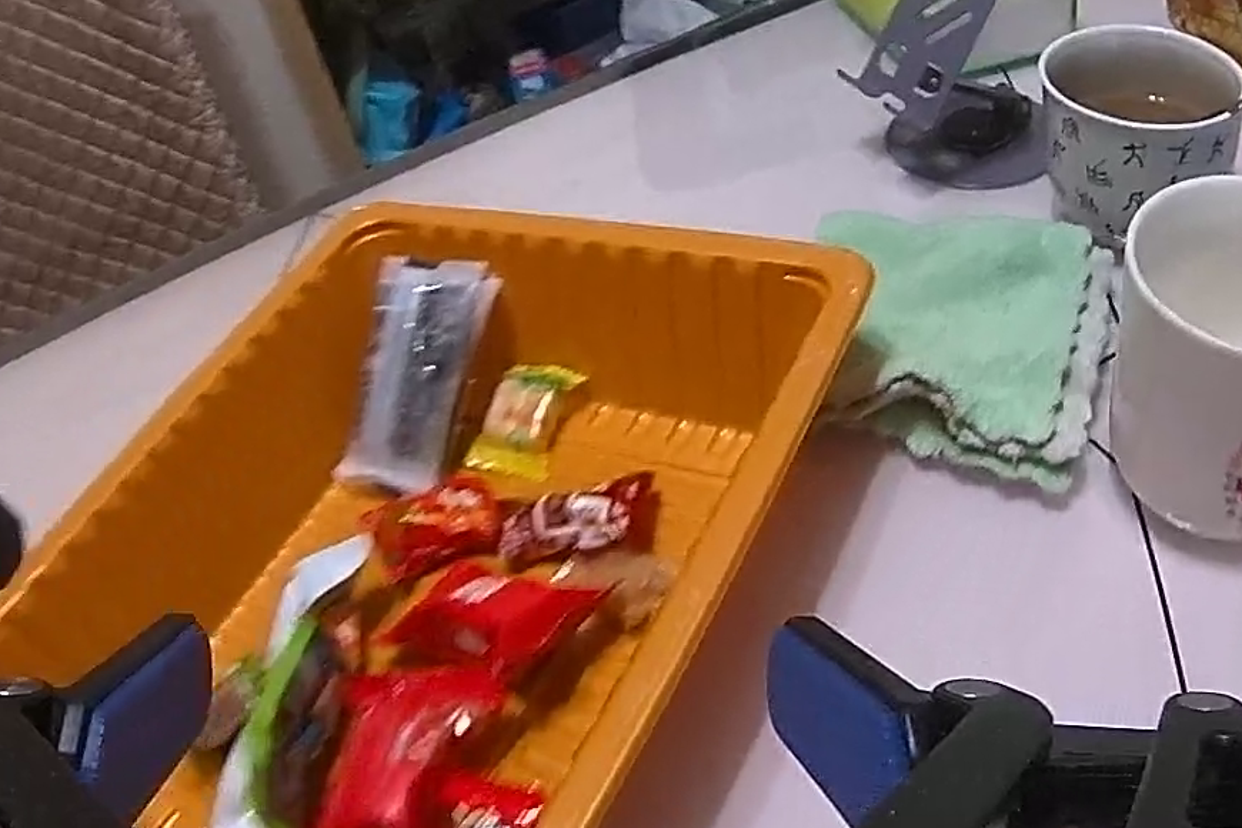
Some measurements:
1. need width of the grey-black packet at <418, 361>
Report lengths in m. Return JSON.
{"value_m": 0.039}
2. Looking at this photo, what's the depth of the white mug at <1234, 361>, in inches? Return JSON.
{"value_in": 8.8}
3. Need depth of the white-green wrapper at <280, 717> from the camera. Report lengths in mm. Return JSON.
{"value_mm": 293}
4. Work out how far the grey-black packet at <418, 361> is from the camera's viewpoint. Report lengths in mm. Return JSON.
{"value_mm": 388}
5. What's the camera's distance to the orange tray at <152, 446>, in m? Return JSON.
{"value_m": 0.354}
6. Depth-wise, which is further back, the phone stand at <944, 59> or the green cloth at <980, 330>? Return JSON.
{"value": "phone stand"}
